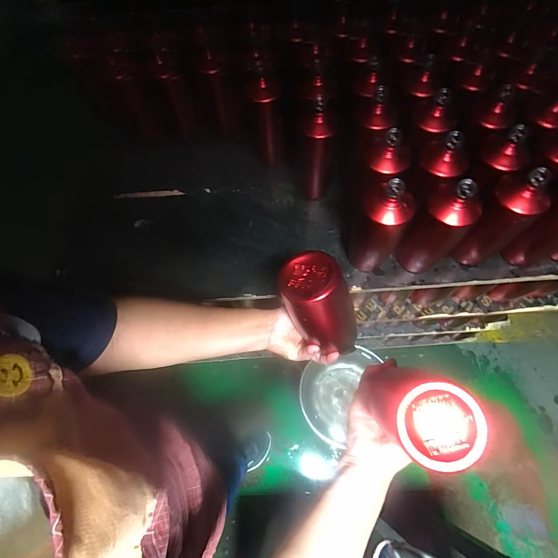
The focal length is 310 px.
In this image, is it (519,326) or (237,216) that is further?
(519,326)

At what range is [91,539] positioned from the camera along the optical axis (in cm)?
15.8

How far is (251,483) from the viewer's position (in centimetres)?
110.2

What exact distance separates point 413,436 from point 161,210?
2.118ft

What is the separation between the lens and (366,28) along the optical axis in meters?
0.597

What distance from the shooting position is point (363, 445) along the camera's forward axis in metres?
0.369

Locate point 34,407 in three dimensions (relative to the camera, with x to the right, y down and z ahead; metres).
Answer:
(-0.172, 0.091, 0.219)

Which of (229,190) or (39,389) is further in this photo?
(229,190)

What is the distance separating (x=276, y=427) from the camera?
1151 millimetres

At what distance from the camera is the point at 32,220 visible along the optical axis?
0.656 m

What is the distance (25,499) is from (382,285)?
56.0cm

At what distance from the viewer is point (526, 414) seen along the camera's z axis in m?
1.167

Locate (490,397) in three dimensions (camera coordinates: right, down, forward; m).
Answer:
(0.843, 0.471, 1.204)

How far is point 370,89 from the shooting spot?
55.4cm

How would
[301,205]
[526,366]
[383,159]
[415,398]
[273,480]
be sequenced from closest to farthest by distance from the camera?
[415,398]
[383,159]
[301,205]
[273,480]
[526,366]

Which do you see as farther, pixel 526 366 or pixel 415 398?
pixel 526 366

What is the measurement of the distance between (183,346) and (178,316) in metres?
0.040

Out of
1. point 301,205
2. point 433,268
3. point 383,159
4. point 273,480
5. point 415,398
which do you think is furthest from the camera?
point 273,480

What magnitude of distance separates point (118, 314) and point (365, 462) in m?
0.337

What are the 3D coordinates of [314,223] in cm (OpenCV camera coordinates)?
(7.5, -11.7, 65.5)

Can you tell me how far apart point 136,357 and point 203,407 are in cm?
91.6

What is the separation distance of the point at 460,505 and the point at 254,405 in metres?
0.780

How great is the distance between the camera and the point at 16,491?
0.189m
